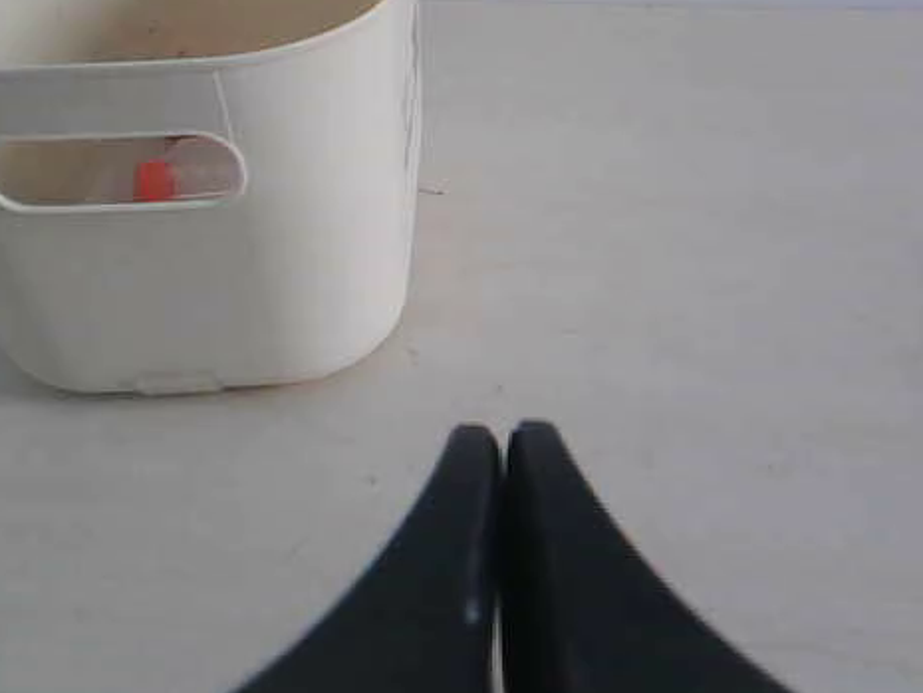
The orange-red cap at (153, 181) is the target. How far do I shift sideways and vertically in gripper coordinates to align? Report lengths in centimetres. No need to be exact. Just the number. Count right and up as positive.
(-17, -7)

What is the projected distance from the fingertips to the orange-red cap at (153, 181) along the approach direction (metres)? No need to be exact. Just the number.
0.35

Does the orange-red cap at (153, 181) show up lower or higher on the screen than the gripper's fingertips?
higher

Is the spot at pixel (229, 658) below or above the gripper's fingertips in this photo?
below

